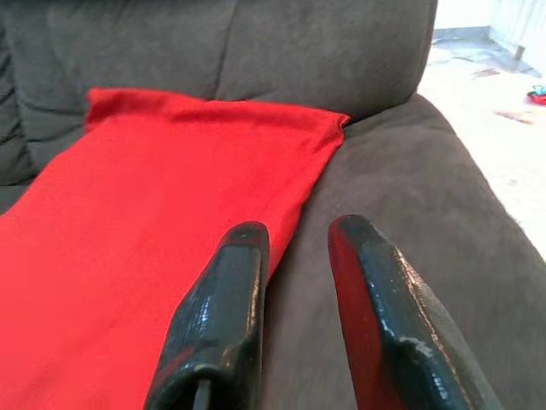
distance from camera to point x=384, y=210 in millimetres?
roughly 339 millimeters
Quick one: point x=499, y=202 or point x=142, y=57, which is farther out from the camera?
point x=142, y=57
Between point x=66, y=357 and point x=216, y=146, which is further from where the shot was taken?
point x=216, y=146
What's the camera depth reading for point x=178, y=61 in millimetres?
roughly 524 millimeters
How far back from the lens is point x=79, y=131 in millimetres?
roughly 599 millimeters
